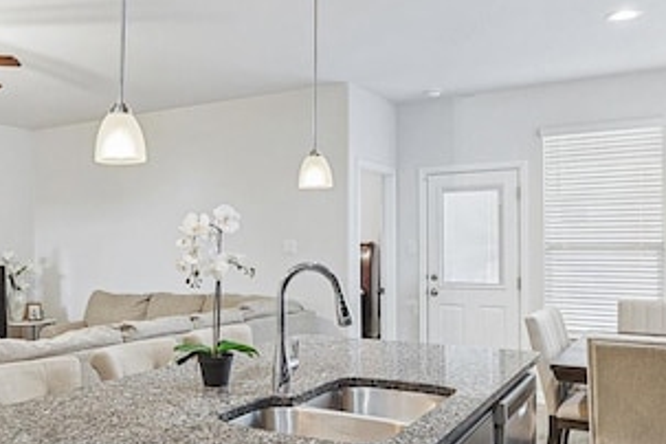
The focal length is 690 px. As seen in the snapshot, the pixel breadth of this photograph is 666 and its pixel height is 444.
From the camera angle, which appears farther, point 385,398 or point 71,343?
point 71,343

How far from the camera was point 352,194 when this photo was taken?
582 centimetres

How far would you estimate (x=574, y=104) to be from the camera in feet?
20.2

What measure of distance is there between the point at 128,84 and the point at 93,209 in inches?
77.5

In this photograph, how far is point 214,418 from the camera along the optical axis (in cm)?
171

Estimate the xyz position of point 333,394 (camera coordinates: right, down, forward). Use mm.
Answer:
(-8, 569, 2275)

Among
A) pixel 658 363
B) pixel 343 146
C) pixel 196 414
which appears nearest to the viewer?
pixel 196 414

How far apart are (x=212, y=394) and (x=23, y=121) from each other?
5.97 metres

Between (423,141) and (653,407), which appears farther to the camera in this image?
(423,141)

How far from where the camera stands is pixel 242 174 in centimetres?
622

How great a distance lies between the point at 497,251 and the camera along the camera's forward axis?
6.45 metres

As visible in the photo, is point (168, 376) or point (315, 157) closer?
point (168, 376)

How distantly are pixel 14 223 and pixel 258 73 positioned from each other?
11.8ft

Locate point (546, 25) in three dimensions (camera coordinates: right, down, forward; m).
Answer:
(1.28, -1.20, 4.56)

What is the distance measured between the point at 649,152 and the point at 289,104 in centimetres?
289

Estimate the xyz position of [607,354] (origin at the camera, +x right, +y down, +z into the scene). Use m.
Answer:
(1.21, 0.60, 3.31)

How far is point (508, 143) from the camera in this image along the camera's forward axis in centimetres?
638

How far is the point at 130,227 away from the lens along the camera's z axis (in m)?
6.82

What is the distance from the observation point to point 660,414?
3.26m

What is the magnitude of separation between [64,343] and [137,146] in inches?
60.9

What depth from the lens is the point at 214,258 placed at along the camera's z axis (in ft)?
6.83

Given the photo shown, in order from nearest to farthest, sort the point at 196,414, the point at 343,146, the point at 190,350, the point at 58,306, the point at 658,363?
the point at 196,414 < the point at 190,350 < the point at 658,363 < the point at 343,146 < the point at 58,306

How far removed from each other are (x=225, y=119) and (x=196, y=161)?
0.49 m
